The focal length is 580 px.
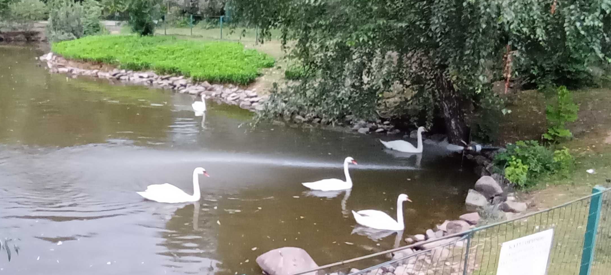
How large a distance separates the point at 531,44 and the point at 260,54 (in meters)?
12.1

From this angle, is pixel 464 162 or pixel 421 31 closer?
pixel 421 31

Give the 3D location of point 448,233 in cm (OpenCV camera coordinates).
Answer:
(188, 126, 798)

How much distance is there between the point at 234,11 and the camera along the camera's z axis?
35.2 ft

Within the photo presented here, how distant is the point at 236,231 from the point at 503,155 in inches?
198

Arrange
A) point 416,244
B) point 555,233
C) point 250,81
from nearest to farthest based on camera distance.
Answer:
point 416,244, point 555,233, point 250,81

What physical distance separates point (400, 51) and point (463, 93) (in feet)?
7.42

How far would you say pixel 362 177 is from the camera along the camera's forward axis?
10896 millimetres

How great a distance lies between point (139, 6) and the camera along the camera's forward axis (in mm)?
25096

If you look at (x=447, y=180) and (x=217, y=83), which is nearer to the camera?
(x=447, y=180)

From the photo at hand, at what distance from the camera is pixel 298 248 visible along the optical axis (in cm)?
746

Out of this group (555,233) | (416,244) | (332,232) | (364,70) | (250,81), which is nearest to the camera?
(416,244)

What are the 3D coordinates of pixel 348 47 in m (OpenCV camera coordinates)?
(0.73, -1.53, 9.97)

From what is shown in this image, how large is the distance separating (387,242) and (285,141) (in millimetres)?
5471

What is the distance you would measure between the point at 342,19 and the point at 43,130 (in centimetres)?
790

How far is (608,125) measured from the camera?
12209mm

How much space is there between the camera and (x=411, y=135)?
44.5ft

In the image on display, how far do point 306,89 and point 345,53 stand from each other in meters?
1.13

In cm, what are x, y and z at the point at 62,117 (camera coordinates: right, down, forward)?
(-629, -50, 1459)

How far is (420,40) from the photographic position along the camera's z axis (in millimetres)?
9872

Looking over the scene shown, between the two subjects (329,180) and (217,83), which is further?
(217,83)

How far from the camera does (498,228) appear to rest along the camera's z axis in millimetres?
7145

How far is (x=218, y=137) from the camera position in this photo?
13364mm
